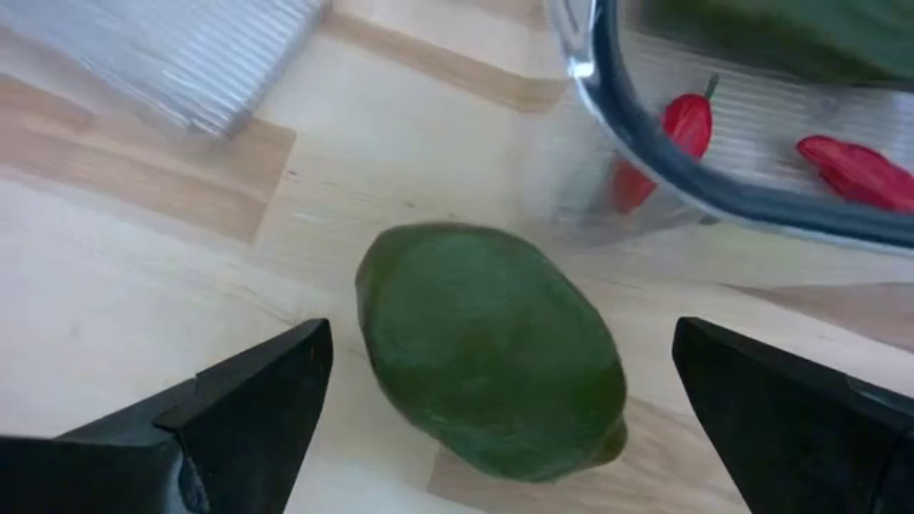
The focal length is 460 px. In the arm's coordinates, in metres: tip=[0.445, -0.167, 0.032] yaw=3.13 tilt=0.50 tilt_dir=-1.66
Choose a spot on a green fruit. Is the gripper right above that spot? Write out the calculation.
Green fruit: at (491, 350)
Going straight down, the gripper lands at: (504, 342)
Gap right in the picture ~ -0.004 m
Gap up in the picture ~ -0.002 m
Picture right, in the arm's axes = (cos(yaw), sin(yaw)) = (cos(3.13), sin(3.13)) = (-1.000, 0.012)
Picture up, in the arm's axes = (-sin(yaw), cos(yaw)) = (-0.012, -1.000)
Move = gap right * picture right + gap up * picture up = -0.004 * (-1.000, 0.012) + (-0.002) * (-0.012, -1.000) = (0.004, 0.002) m
Goal = tip + move = (0.445, -0.167) + (0.004, 0.002) = (0.449, -0.165) m
Distance to move = sqrt(0.004**2 + 0.002**2) = 0.004 m
Lined up (within 0.02 m)? 0.004 < 0.02, so yes
